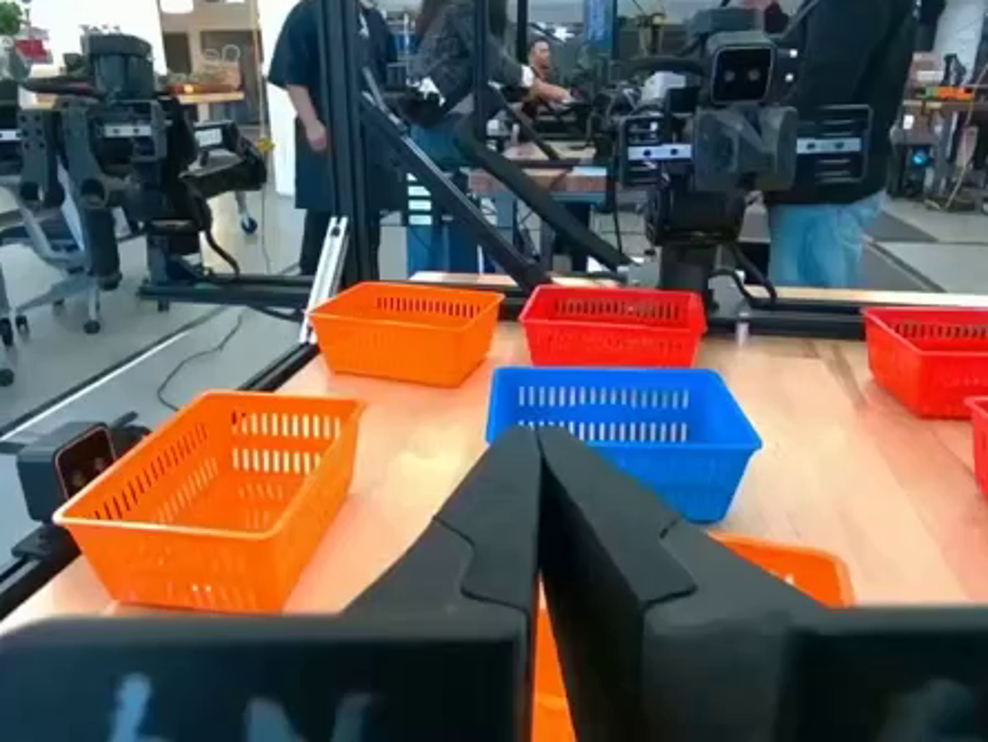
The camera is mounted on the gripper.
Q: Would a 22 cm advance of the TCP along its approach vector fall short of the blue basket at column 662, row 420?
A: yes
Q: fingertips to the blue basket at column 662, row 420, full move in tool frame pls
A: right by 11.9 cm / down by 17.3 cm / forward by 35.0 cm
